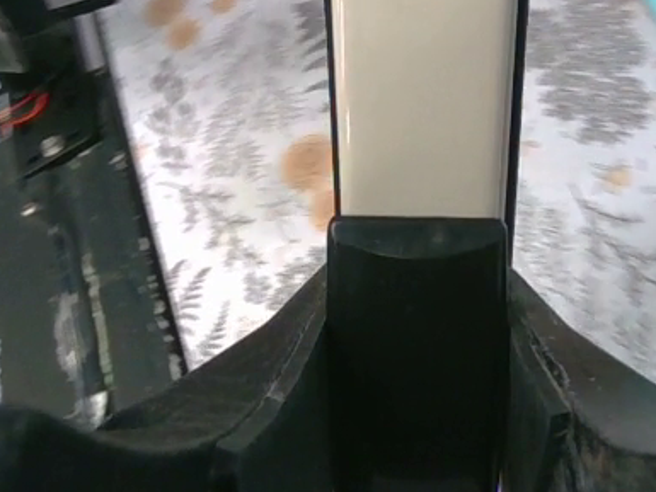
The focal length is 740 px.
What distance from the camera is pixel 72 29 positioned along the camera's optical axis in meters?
0.609

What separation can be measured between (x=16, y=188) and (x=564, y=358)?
1.799 ft

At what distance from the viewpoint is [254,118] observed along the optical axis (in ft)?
1.674

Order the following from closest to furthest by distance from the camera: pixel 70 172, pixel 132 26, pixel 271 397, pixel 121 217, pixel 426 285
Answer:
pixel 271 397 → pixel 426 285 → pixel 121 217 → pixel 70 172 → pixel 132 26

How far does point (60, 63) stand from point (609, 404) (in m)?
0.594

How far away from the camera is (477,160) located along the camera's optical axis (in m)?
0.105

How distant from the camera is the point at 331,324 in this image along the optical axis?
0.372ft

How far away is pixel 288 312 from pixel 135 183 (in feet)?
1.438

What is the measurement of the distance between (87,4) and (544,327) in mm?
290

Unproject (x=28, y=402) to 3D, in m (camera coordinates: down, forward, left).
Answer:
(0.095, 0.488, 0.182)

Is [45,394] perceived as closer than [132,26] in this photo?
Yes

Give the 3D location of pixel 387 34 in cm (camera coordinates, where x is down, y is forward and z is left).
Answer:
(-2.9, 9.8, -0.8)

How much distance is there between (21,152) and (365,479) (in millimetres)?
532

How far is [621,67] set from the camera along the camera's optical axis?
411 mm

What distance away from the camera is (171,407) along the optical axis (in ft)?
0.264

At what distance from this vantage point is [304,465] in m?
0.093

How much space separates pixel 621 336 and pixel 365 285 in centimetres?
28.9

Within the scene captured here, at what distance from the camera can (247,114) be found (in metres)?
0.514

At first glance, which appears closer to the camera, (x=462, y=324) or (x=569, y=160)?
(x=462, y=324)

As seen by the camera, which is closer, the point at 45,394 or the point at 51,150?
the point at 45,394

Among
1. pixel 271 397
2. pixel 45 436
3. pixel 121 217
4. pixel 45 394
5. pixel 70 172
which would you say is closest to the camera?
pixel 45 436

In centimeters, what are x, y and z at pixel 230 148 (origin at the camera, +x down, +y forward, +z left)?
(-6.6, 50.8, 6.4)

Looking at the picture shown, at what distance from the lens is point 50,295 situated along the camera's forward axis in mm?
516
